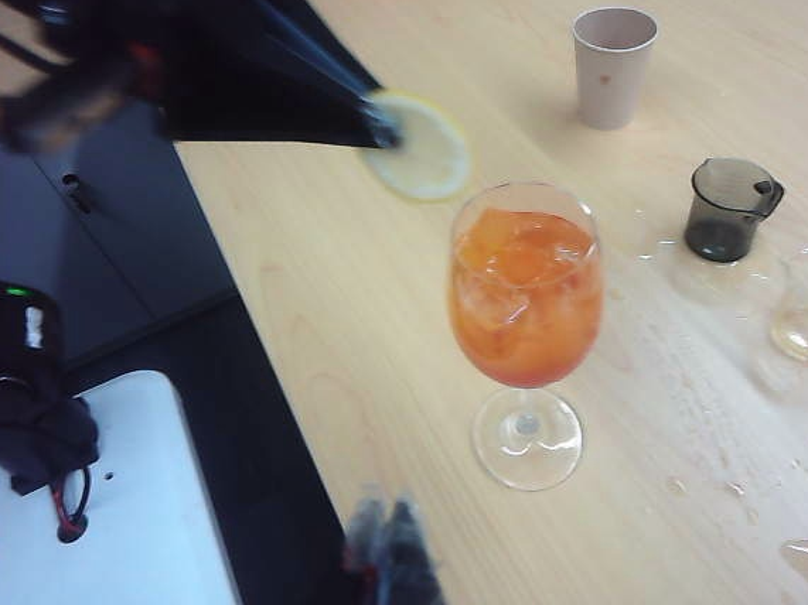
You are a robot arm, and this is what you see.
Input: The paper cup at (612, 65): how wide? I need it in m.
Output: Maybe 0.060 meters.
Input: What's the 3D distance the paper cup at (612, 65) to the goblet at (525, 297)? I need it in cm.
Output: I'd say 36.3 centimeters.
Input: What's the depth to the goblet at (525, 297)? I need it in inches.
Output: Estimated at 11.1 inches.
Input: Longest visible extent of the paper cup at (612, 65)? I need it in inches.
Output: Approximately 4.4 inches.
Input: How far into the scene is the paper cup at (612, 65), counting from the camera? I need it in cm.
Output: Depth: 57.0 centimeters.
